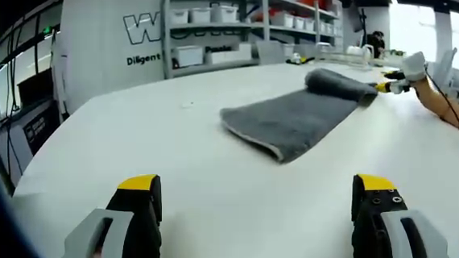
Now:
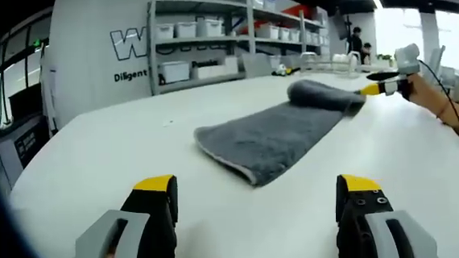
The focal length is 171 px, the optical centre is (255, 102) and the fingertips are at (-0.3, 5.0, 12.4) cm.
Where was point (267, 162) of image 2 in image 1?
[291, 141]
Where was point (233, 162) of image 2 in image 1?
[260, 140]
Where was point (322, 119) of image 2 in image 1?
[339, 107]
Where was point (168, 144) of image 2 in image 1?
[192, 124]
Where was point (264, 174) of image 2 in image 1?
[289, 152]
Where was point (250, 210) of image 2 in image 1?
[274, 186]
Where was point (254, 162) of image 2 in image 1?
[278, 141]
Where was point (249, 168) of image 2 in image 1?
[275, 145]
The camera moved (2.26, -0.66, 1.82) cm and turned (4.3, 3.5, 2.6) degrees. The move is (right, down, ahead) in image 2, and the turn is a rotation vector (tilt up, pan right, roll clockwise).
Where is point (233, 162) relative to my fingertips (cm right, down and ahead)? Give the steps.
Same point in image 1: (260, 140)
Lens distortion: small
Without the rotation = (260, 140) rotated by (-4.3, -3.5, -2.6) degrees = (252, 154)
Disparity in x = 252 − 233 = 19 px
Pixels from centre = 252 − 255 = -3 px
Depth = (focal length × move right − pixels from centre × move ahead) ÷ disparity = (171 × 2.26 − (-3) × 1.82) ÷ 19 = (386.46 − (-5.46)) ÷ 19 = 391.92 ÷ 19 = 20.6 cm
Right of the camera ≈ -2.9 cm
Down from the camera ≈ 7.5 cm
From the fingertips = (right, down, depth) − fingertips = (-2.9, 7.5, 20.6) − (-0.3, 5.0, 12.4) = (-2.6, 2.5, 8.2) cm
Between the fingers? no
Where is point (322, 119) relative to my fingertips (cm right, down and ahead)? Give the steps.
Same point in image 1: (339, 107)
Lens distortion: small
Without the rotation = (339, 107) rotated by (-4.3, -3.5, -2.6) degrees = (327, 116)
Disparity in x = 327 − 322 = 5 px, too small to triangulate
Depth ≈ 33.4 cm
Right of the camera ≈ 13.8 cm
Down from the camera ≈ 3.5 cm
From the fingertips = (right, down, depth) − fingertips = (13.8, 3.5, 33.4) − (-0.3, 5.0, 12.4) = (14.1, -1.5, 21.0) cm
Between the fingers? no
